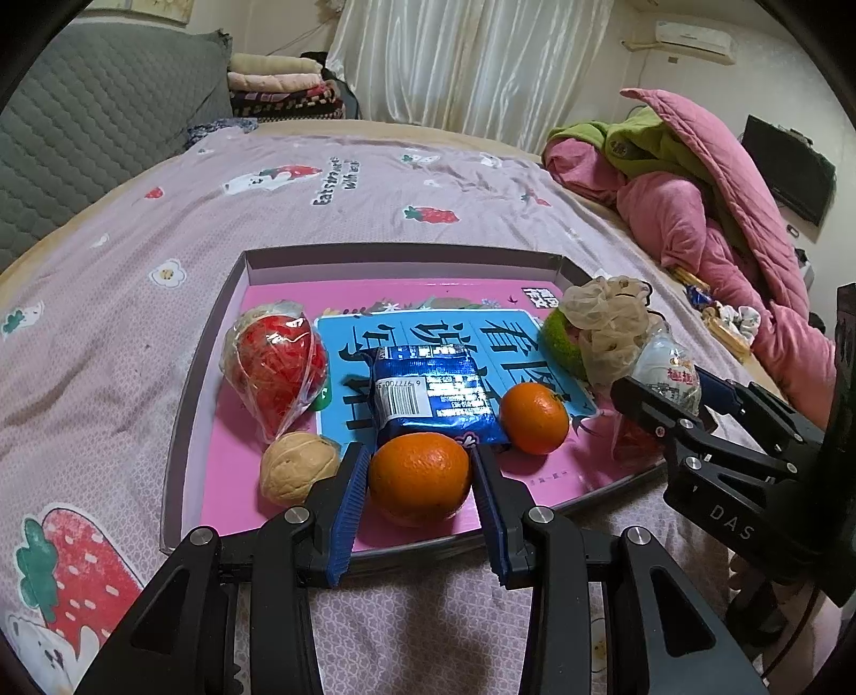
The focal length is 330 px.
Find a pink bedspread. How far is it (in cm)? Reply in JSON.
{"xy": [661, 208], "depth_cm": 48.1}
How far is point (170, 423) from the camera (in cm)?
14.3
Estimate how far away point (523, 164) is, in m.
0.760
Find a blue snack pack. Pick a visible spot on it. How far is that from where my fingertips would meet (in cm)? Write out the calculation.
Where the fingertips would meet: pixel (422, 452), depth: about 13.1 cm
Blue snack pack: pixel (423, 387), depth: about 15.1 cm
Forward = object depth - fingertip depth = 15.1 - 13.1 = 2.0 cm
Right of the fingertips: about 0.1 cm
Down from the fingertips: about -2.5 cm
Distance = sqrt(forward^2 + right^2 + down^2) = sqrt(2.0^2 + 0.1^2 + (-2.5)^2) = 3.2 cm
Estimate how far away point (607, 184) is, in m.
0.710
